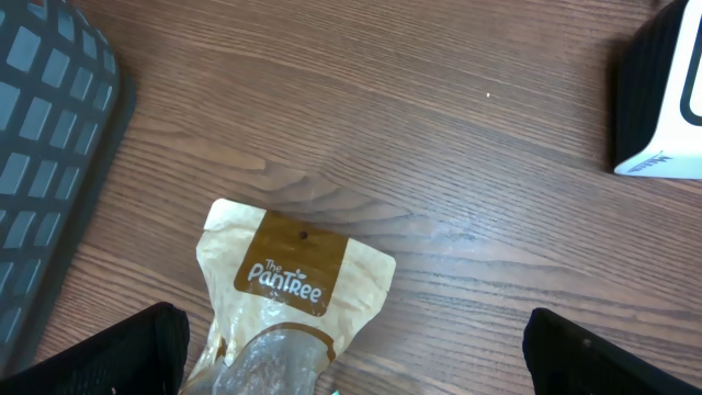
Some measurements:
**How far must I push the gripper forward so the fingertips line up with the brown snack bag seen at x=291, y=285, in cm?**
12.7 cm forward.

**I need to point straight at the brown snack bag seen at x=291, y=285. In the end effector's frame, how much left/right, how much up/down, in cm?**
Shift 4.2 cm to the left and 9.3 cm down.

